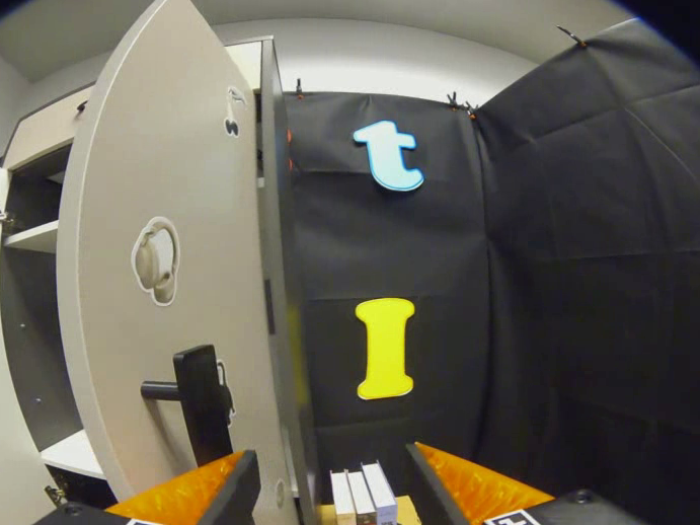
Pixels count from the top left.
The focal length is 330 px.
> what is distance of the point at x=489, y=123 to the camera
Depth: 36.9 in.
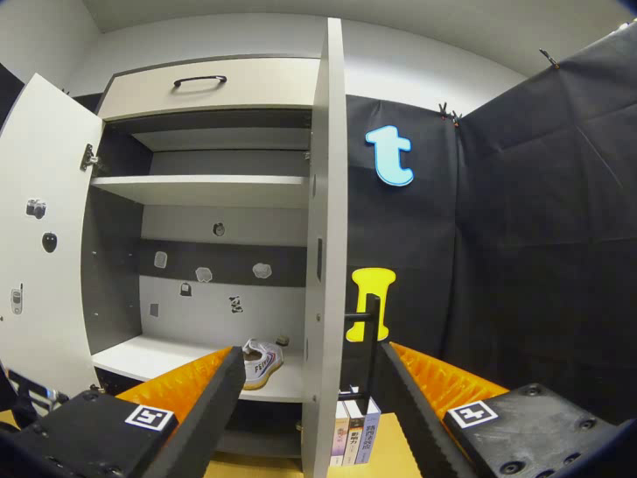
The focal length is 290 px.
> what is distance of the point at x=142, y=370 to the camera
Depth: 17.8 in.
